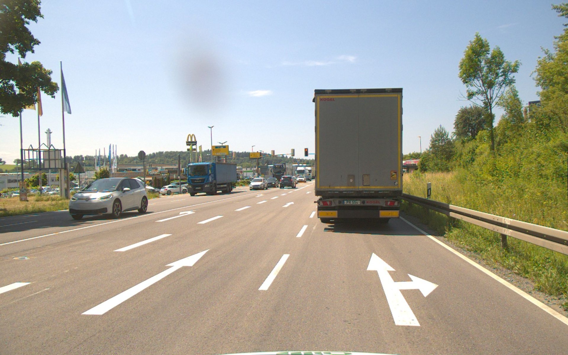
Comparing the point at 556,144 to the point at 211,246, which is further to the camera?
the point at 556,144

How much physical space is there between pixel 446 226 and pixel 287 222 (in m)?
5.46

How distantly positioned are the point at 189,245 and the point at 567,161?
16.9 m

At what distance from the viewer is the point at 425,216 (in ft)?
55.7

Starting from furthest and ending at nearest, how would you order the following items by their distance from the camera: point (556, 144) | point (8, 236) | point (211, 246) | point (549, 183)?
point (556, 144)
point (549, 183)
point (8, 236)
point (211, 246)

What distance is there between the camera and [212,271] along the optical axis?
7974mm

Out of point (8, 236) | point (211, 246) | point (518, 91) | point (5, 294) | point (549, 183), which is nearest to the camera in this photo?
point (5, 294)

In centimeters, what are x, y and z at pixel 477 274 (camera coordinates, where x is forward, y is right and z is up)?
(766, 303, -152)

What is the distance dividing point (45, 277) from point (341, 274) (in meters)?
4.67

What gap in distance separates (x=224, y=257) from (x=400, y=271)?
3417mm

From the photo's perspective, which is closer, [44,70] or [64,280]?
[64,280]

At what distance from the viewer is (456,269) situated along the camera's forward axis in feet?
26.6

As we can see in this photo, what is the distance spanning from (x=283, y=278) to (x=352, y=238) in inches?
204

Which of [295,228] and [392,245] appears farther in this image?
[295,228]

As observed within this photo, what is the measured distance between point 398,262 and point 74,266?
228 inches

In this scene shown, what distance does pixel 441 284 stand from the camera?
6922mm

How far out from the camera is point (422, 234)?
518 inches

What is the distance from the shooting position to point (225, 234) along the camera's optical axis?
43.3 ft

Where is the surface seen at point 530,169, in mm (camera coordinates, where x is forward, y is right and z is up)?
(21960, 11131, 233)

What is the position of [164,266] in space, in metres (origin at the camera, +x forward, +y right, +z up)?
(8.25, -2.15, -1.52)

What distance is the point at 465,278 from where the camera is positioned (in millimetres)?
7329

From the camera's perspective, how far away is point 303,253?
9802 millimetres

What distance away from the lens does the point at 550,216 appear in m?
14.0
